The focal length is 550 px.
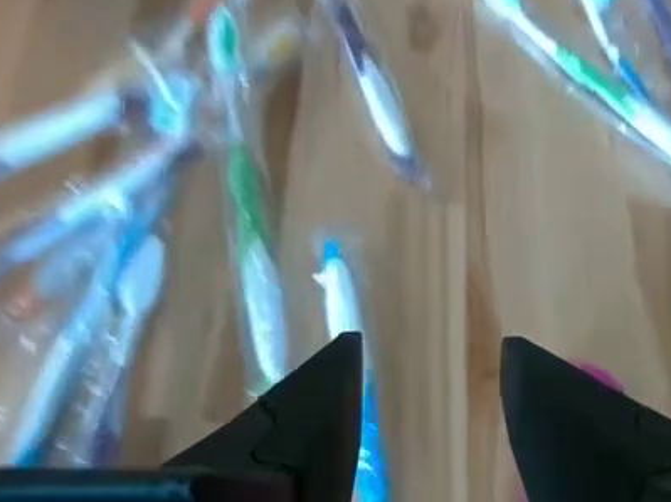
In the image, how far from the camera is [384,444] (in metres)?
0.216

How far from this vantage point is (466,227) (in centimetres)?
26.1

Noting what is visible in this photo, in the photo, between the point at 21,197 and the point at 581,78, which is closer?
the point at 21,197

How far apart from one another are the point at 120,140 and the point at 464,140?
6.45 inches

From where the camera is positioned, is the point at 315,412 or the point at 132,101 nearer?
the point at 315,412

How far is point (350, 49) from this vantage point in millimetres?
287

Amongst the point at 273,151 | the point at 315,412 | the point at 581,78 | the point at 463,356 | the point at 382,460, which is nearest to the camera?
the point at 315,412

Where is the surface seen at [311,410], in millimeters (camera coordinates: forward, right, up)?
(72, -3, -21)

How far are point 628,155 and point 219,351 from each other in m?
0.242

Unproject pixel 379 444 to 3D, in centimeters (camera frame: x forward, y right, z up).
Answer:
(21.4, 1.8, -7.7)

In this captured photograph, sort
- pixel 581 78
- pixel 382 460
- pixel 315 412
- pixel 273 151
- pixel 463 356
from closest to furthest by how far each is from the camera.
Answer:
pixel 315 412 → pixel 382 460 → pixel 463 356 → pixel 273 151 → pixel 581 78

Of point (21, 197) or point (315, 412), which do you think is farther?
point (21, 197)

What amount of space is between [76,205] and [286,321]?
9.2 cm

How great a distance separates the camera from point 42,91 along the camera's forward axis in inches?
10.13

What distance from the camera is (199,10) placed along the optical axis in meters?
0.285

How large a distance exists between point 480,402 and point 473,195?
0.334 feet

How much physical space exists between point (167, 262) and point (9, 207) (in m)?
0.065

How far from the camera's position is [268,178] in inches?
10.08

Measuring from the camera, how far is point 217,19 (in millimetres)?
263

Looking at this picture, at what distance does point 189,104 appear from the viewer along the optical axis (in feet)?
0.803

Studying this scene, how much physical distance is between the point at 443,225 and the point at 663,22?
0.222m

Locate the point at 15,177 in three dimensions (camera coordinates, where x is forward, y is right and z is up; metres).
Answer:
(0.232, -0.129, 0.030)

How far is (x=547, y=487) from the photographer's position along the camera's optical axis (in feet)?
0.257
